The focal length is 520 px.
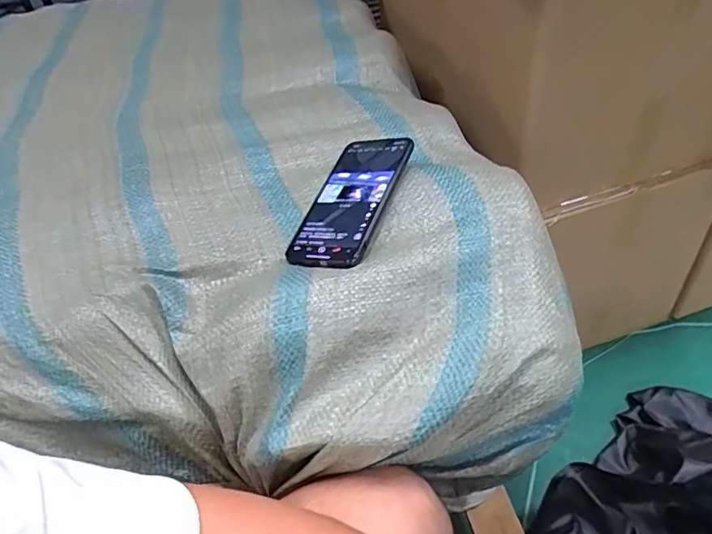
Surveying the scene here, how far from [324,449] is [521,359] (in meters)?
0.159

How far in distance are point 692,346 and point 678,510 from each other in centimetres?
36.4

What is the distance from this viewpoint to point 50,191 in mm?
554

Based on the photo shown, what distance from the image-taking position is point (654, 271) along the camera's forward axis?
988 mm

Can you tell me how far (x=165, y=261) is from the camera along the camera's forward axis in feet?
1.578

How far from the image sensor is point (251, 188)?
52.9 centimetres

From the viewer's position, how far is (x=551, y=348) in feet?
1.279

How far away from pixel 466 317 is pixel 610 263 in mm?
649

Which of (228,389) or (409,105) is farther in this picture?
(409,105)

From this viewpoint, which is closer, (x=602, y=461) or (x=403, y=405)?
(x=403, y=405)

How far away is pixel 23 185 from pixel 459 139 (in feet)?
1.558

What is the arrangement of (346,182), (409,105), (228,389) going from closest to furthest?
1. (228,389)
2. (346,182)
3. (409,105)

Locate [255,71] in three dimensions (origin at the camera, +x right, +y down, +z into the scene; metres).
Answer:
(-0.127, -0.246, 0.655)

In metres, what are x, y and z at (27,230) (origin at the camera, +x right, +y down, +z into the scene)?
(-0.331, -0.037, 0.526)

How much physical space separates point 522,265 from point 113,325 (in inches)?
13.63

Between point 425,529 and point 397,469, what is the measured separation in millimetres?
51

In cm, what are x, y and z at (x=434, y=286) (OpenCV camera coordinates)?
(6.3, 1.5, 42.3)

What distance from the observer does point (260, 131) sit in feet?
1.908

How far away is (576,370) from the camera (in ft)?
1.323

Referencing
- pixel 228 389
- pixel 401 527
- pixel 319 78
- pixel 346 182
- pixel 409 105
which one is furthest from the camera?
pixel 319 78

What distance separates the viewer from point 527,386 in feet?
1.286

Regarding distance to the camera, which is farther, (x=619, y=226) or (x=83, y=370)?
(x=619, y=226)

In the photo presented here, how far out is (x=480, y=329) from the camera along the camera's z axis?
40.0 cm
